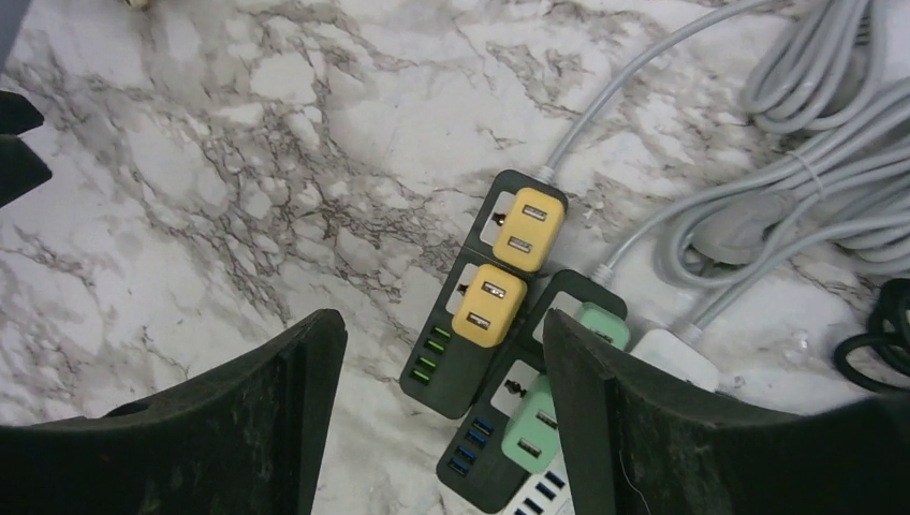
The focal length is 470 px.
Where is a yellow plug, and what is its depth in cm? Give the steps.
Location: (532, 222)
Opposite edges: (512, 265), (544, 194)
Size in pixels = sqrt((544 - 512)^2 + (265 - 194)^2) = 78 px
Physical size: about 4.0 cm
Depth = focal length * physical size / size in pixels = 470 * 4.0 / 78 = 24.1 cm
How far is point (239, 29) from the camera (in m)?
0.364
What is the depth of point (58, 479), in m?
0.048
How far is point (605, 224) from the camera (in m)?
0.304
